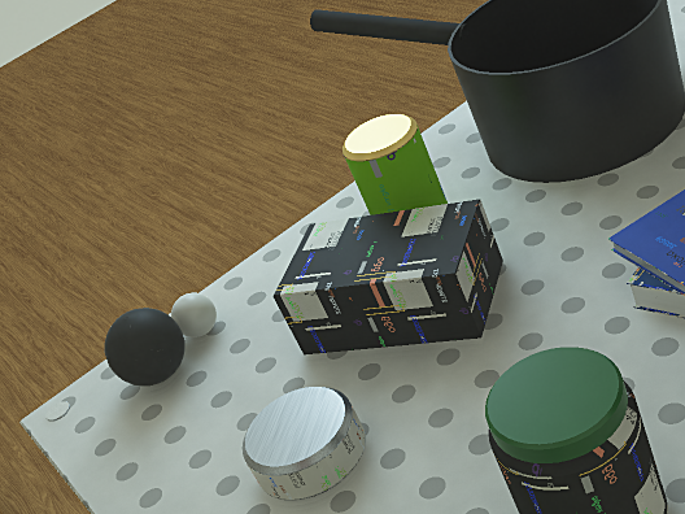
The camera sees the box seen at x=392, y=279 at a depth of 82.5 centimeters.
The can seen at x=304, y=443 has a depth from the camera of 76.1 centimeters.
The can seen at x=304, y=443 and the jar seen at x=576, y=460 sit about 24.3 centimeters from each other.
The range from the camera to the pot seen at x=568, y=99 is 91.1 centimeters.
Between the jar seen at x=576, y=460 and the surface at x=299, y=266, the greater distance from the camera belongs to the surface at x=299, y=266.
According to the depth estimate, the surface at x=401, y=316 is 84.3 centimeters from the camera.
